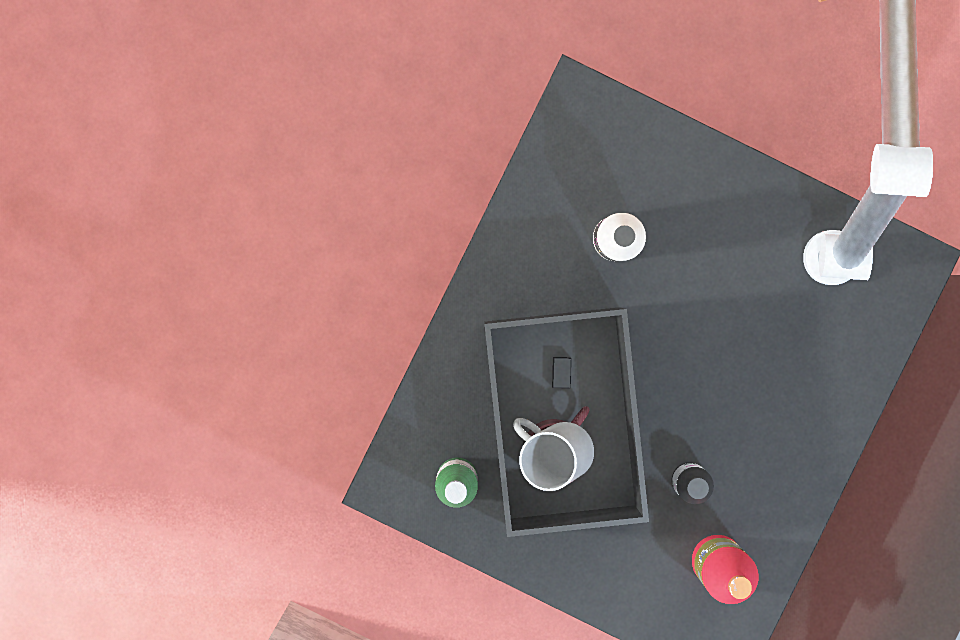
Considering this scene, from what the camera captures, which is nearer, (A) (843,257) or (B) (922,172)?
(B) (922,172)

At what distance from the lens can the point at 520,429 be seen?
10.673 ft

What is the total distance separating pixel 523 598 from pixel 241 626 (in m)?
0.493

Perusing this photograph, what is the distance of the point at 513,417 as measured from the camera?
3418 mm

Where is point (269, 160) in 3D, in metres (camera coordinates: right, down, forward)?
(-0.365, -0.276, 4.028)

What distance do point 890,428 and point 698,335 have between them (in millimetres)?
575

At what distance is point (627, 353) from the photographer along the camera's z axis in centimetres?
325.0

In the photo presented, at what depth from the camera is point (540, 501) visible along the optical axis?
134.68 inches

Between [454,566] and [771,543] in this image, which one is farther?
[454,566]

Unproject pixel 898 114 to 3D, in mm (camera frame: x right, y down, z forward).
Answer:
(520, -256, 2891)

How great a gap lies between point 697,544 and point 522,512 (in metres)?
0.262

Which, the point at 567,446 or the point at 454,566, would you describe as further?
the point at 454,566

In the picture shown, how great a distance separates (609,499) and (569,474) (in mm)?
125

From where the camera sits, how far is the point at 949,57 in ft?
13.207

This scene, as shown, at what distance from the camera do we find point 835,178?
4.030 meters

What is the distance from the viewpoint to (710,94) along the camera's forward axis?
4.027 m

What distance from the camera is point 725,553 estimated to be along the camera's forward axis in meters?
3.232
